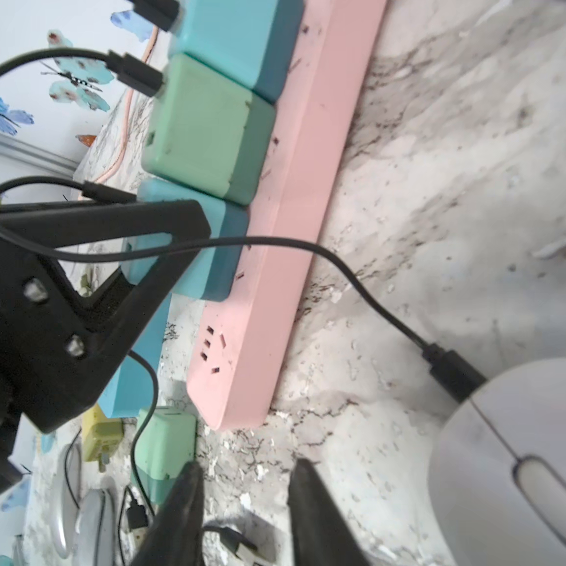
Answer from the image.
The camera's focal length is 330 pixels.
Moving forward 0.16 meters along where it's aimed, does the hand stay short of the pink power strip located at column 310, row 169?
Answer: no
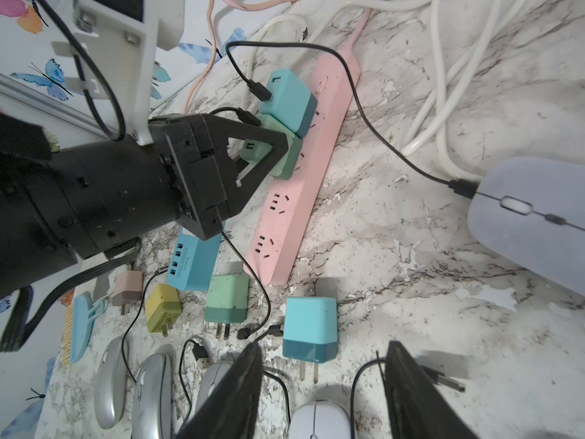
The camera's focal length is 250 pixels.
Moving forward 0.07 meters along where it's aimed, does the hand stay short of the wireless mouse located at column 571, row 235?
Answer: no
